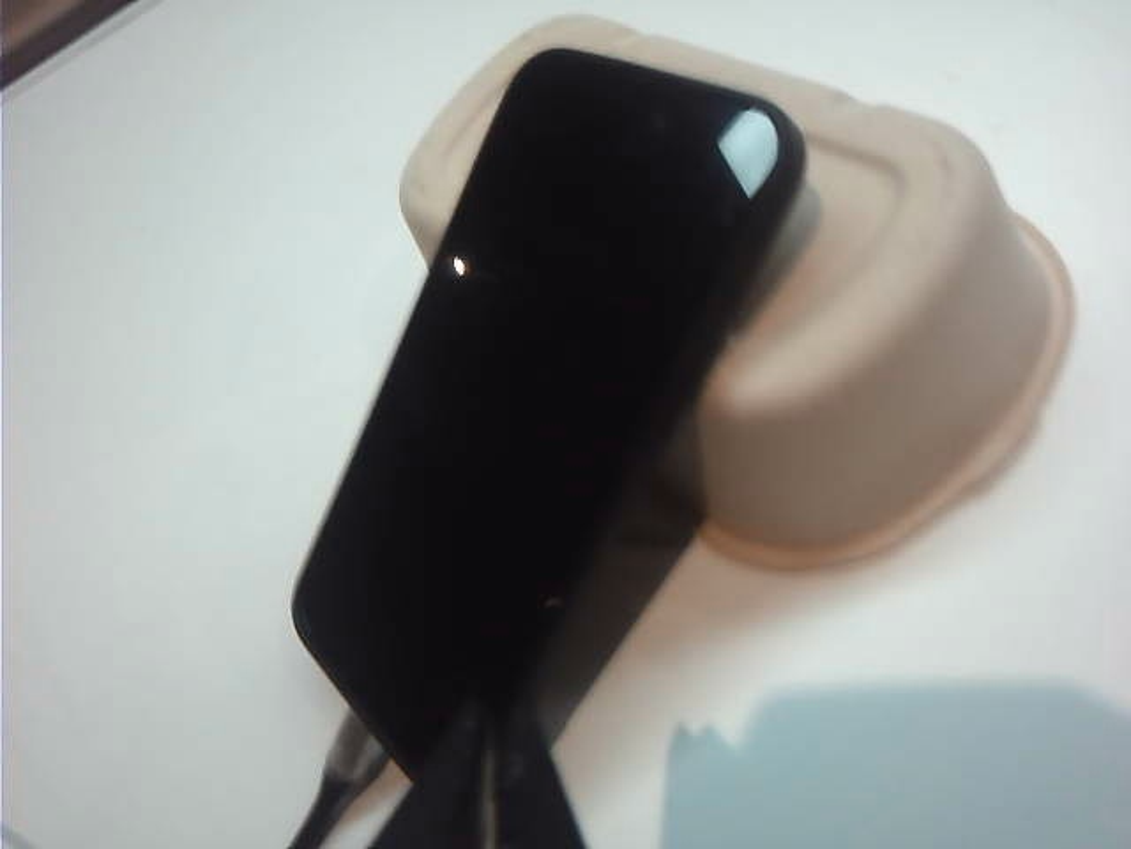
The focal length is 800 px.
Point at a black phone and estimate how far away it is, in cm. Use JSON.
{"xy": [630, 190], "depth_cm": 16.3}
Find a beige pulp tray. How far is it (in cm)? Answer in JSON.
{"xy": [889, 375], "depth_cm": 15.6}
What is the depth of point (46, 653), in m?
0.278
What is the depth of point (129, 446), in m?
0.310
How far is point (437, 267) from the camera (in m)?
0.188
